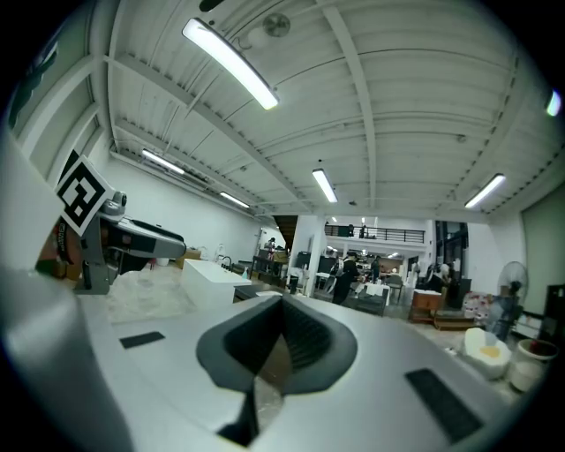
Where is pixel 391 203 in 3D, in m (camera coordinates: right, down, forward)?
(2.842, -0.642, 2.926)

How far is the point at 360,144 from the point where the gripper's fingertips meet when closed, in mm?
2293

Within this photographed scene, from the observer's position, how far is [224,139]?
2.052 metres

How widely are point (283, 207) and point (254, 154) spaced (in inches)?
108.86

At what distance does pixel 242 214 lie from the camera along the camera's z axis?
575.3cm

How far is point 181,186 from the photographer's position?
3.798 meters

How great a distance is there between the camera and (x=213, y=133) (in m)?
1.921

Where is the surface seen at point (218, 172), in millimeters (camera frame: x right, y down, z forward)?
(-1780, -1510, 3279)

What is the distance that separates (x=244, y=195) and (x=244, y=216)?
1.887 meters

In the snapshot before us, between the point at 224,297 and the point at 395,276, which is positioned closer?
the point at 224,297

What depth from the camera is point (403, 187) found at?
2177 mm

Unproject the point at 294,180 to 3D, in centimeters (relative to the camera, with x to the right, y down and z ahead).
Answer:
(25.9, -114.0, 310.2)

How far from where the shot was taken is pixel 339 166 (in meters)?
2.241

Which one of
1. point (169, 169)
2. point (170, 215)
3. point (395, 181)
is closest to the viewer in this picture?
point (395, 181)

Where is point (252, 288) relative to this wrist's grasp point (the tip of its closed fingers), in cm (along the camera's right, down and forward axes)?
(-31.4, 58.0, 119.8)

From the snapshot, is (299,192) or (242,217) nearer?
(299,192)

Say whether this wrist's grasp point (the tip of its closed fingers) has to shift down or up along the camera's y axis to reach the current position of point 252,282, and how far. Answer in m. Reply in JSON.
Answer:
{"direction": "down", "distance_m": 1.762}

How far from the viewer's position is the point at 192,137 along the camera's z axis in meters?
2.009

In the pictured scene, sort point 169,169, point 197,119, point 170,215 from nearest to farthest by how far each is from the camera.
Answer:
point 197,119, point 169,169, point 170,215

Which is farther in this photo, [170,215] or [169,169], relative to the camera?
[170,215]

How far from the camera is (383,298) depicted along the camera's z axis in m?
2.480

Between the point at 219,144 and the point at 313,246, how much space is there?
140.83 inches

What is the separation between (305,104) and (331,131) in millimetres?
519

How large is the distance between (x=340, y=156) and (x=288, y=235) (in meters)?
4.156

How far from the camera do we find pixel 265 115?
1.500 m

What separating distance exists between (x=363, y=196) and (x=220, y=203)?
4.684 m

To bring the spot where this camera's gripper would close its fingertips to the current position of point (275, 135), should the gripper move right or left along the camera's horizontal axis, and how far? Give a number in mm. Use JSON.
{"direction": "left", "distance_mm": 116}
